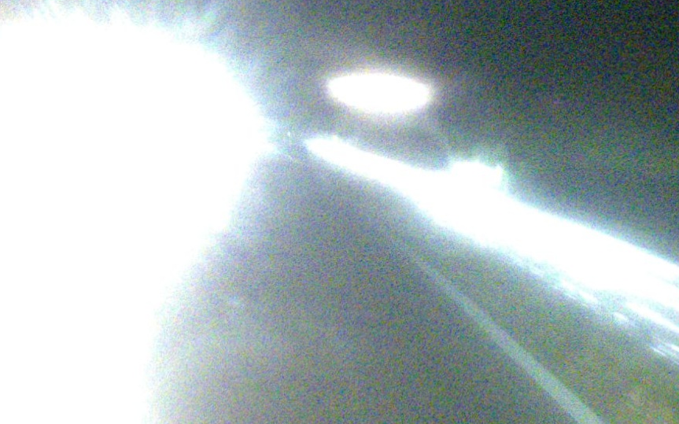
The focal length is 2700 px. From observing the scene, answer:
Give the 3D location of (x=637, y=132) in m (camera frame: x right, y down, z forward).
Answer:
(4.71, -1.24, 42.63)

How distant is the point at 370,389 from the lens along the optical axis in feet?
49.6

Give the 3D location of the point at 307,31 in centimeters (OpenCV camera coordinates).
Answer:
(-93, -525, 7863)

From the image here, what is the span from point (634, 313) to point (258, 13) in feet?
202

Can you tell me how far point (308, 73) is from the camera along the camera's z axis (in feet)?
258

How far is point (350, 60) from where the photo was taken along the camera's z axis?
78.7m

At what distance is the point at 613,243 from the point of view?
1203 inches

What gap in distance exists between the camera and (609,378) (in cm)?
1567

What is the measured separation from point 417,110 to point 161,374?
62280 mm

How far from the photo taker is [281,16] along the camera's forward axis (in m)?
78.6

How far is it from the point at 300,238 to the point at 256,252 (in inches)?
52.2

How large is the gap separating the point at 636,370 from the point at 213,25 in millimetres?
63848

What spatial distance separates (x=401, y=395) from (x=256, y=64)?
2511 inches

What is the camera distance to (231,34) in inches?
3091

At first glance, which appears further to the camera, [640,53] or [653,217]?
[640,53]

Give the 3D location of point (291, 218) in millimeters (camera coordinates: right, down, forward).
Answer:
(-1410, 182, 78805)

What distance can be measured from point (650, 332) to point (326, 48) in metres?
61.5

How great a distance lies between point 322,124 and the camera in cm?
7883

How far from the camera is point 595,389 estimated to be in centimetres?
1535
